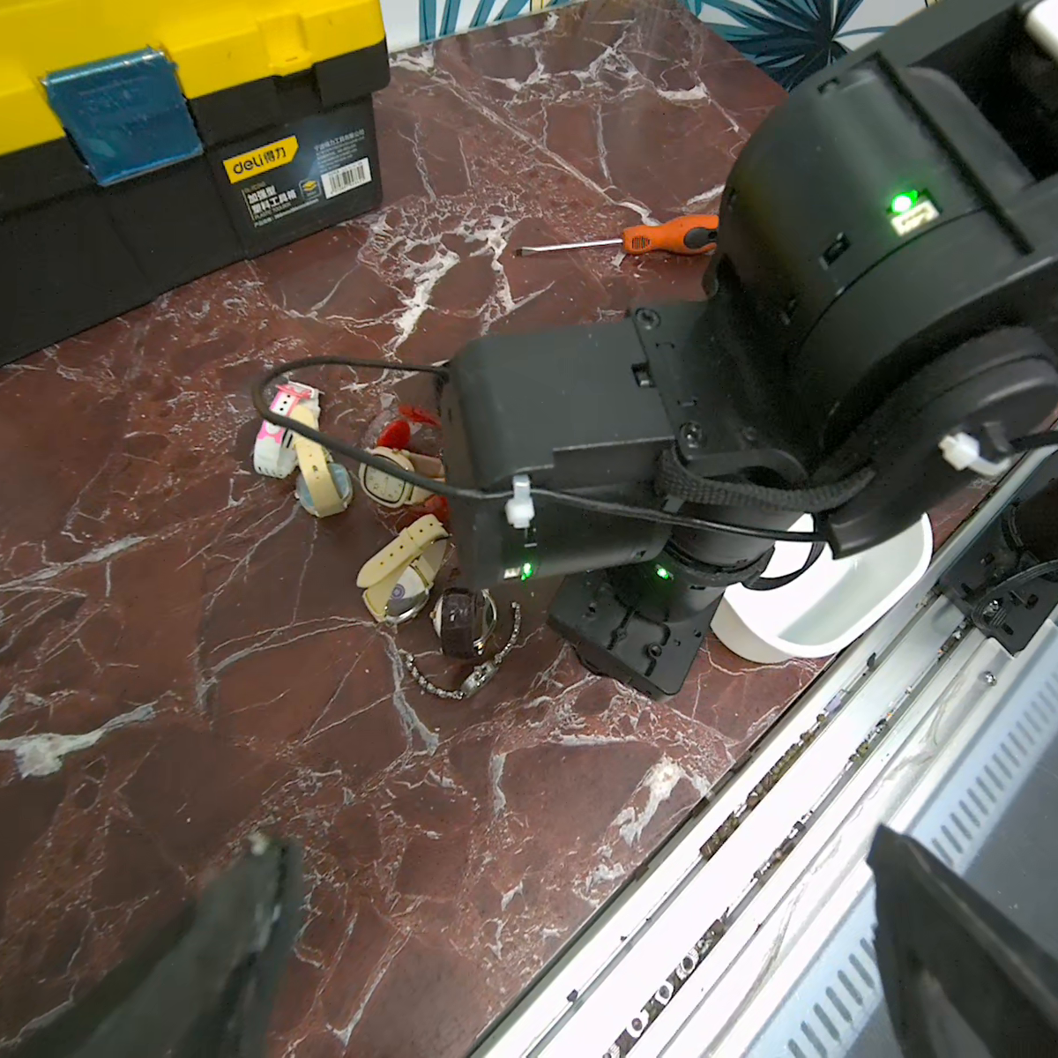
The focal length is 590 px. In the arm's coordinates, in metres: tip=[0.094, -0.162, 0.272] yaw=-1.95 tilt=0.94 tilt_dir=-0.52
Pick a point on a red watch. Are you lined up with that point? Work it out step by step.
Red watch: at (411, 426)
Where the gripper would land if lowered vertically: (499, 844)
Gap right in the image: about -0.079 m
Gap up in the image: about 0.259 m
Image right, in the arm's axes = (cos(yaw), sin(yaw)) = (cos(-1.95), sin(-1.95)) = (-0.370, -0.929)
Image up, in the arm's axes = (-sin(yaw), cos(yaw)) = (0.929, -0.370)
Move = gap right * image right + gap up * image up = -0.079 * (-0.370, -0.929) + 0.259 * (0.929, -0.370) = (0.270, -0.022) m
Goal = tip + move = (0.094, -0.162) + (0.270, -0.022) = (0.364, -0.184) m
Length of the move = sqrt(0.270^2 + (-0.022)^2) = 0.271 m
Lined up (within 0.02 m)? 0.271 >= 0.02, so no
